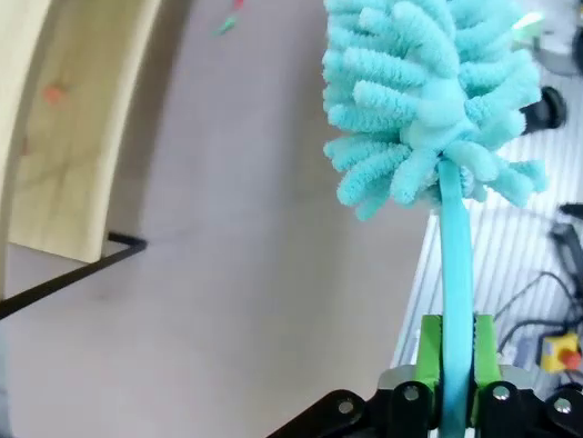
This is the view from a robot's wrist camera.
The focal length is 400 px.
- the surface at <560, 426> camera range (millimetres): 76
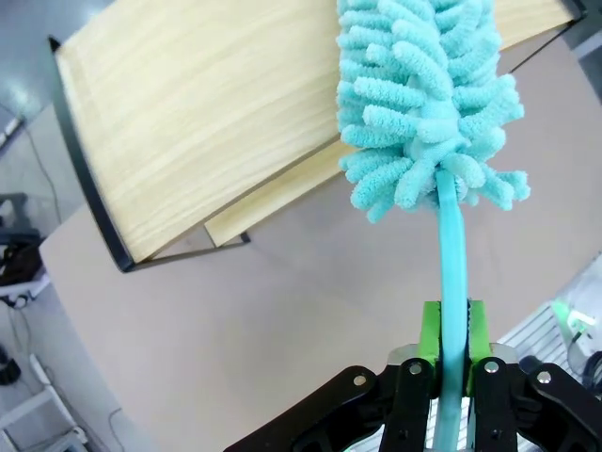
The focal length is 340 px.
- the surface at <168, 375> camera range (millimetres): 493
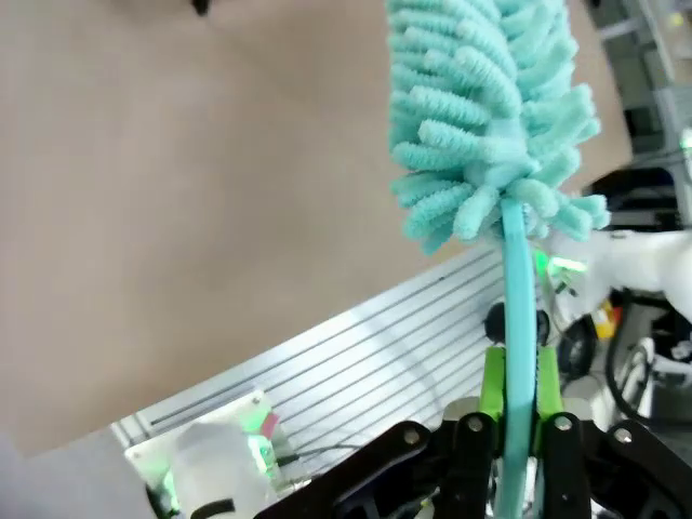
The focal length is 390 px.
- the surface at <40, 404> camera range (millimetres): 285
